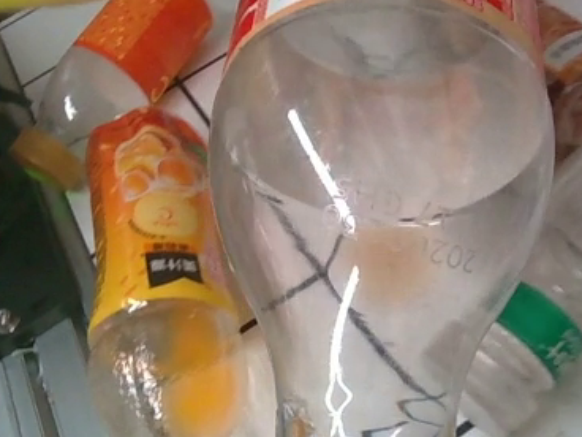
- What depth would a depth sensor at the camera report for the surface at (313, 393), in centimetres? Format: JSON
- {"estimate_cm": 8.6}
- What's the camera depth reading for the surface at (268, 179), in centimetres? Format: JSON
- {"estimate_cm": 9.8}
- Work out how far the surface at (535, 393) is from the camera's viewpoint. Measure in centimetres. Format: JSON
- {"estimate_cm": 20.8}
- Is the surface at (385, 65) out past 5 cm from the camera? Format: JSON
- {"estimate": true}
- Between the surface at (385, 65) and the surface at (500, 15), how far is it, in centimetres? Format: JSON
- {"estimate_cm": 2.4}
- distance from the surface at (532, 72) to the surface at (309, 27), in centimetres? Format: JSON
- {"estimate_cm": 3.9}
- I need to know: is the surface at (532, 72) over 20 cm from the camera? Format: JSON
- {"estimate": false}
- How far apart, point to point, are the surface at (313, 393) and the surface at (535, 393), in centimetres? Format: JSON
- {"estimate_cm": 15.1}
